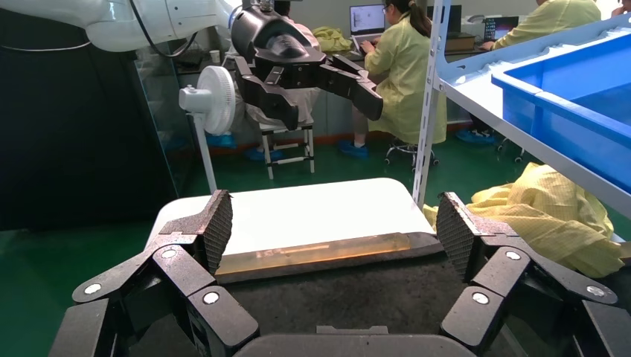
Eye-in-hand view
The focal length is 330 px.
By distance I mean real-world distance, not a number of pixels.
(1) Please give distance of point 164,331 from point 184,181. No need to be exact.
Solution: 1.9 metres.
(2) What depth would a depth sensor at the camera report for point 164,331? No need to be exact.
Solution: 0.5 metres.
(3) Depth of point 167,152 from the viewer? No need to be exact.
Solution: 1.9 metres.
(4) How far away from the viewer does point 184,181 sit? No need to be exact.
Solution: 2.2 metres.
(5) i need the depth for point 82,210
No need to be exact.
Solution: 1.8 metres.
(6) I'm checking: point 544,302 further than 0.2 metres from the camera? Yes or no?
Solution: No.
